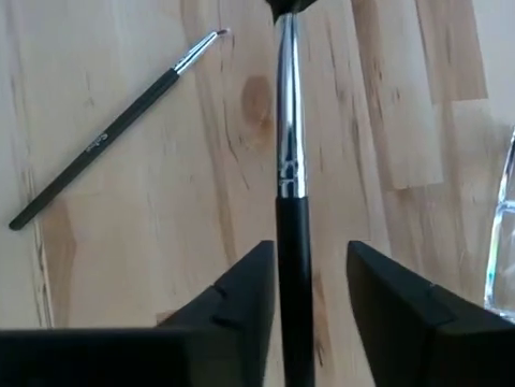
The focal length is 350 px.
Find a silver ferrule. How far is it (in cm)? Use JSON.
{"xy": [187, 60], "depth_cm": 17.9}
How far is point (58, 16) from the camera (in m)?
0.165
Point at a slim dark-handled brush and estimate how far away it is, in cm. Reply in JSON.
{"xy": [165, 81], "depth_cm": 17.4}
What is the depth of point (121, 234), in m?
0.167
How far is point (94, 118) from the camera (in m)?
0.167
